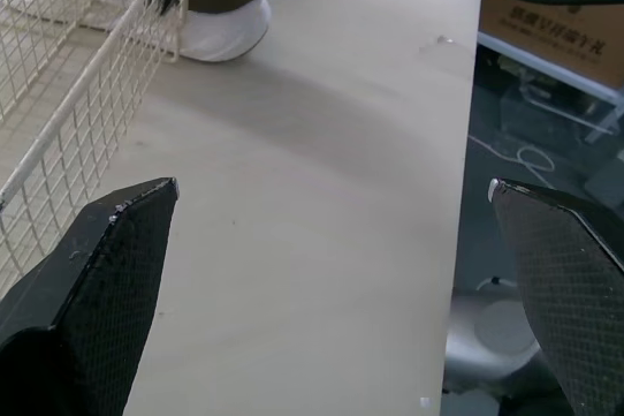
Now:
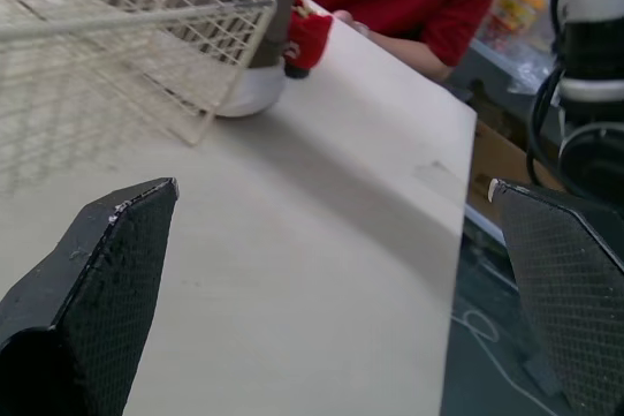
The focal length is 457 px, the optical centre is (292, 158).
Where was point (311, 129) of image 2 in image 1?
[307, 45]
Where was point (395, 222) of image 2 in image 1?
[401, 117]
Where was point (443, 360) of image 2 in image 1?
[453, 233]
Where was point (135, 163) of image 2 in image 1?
[153, 135]
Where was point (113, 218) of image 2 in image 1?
on the gripper
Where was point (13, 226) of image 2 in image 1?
hidden
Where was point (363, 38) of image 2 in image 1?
out of view
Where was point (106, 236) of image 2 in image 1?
on the gripper
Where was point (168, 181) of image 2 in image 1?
on the gripper
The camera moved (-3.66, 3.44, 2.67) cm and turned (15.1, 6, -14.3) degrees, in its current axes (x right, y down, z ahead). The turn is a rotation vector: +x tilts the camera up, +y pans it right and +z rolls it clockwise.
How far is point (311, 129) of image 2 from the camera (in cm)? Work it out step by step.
Match in image 1: (307, 45)
Lens distortion: small
With the camera's turn undone = (307, 45) rotated by (-15.1, -6, 14.3) degrees = (271, 168)
Parallax in x = 271 - 311 = -40 px
Pixels from centre = 271 - 292 = -21 px
Depth = (focal length × move right - pixels from centre × move ahead) / parallax = (457 × (-3.66) - (-21) × 2.67) / (-40) = (-1672.62 - (-56.07)) / (-40) = -1616.55 / (-40) = 40.4 cm
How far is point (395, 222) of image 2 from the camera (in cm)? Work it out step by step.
Match in image 1: (401, 117)
Lens distortion: small
With the camera's turn undone = (401, 117) rotated by (-15.1, -6, 14.3) degrees = (345, 259)
Parallax in x = 345 - 395 = -50 px
Pixels from centre = 345 - 292 = 53 px
Depth = (focal length × move right - pixels from centre × move ahead) / parallax = (457 × (-3.66) - 53 × 2.67) / (-50) = (-1672.62 - 141.51) / (-50) = -1814.13 / (-50) = 36.3 cm
